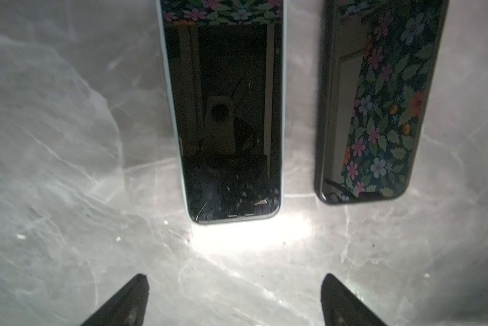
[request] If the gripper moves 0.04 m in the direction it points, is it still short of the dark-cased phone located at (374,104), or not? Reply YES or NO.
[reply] YES
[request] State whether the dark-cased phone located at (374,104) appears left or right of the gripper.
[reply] right
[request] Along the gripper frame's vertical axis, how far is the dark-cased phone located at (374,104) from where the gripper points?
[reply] 0.068 m up
